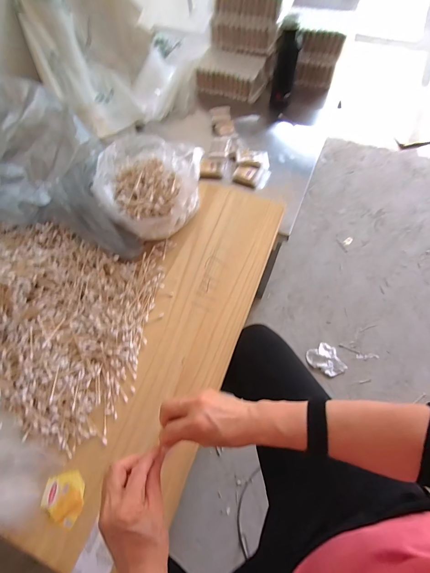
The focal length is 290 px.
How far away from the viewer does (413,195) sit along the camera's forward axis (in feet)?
3.90

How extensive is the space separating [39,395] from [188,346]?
267 mm

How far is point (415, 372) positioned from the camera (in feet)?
3.11

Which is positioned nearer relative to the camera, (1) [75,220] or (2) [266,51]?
(1) [75,220]

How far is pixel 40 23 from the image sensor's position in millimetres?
687

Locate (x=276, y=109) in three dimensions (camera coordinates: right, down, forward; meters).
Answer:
(0.195, -0.560, 0.926)

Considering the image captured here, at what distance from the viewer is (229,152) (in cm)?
78.8

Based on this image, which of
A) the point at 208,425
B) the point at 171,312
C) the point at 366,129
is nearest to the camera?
the point at 208,425

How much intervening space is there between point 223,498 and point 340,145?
4.836ft

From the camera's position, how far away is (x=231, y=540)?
2.655 feet

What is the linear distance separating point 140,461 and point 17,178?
618 millimetres

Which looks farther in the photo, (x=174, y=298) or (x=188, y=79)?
(x=188, y=79)

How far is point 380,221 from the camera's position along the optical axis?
118.5 cm

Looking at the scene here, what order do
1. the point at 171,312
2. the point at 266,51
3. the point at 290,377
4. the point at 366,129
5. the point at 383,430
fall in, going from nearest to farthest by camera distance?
1. the point at 383,430
2. the point at 290,377
3. the point at 171,312
4. the point at 266,51
5. the point at 366,129

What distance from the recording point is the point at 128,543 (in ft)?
0.99

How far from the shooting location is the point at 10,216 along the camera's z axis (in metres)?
0.55

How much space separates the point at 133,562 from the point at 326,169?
4.643ft

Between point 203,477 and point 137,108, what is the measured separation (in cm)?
109.9

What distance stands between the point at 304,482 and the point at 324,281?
30.95 inches

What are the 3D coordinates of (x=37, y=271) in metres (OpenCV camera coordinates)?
(-0.335, -0.029, 0.553)

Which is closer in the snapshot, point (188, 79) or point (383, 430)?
point (383, 430)

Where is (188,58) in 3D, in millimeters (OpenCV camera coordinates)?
(-95, -831, 1066)

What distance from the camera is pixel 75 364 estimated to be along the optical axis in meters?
0.54
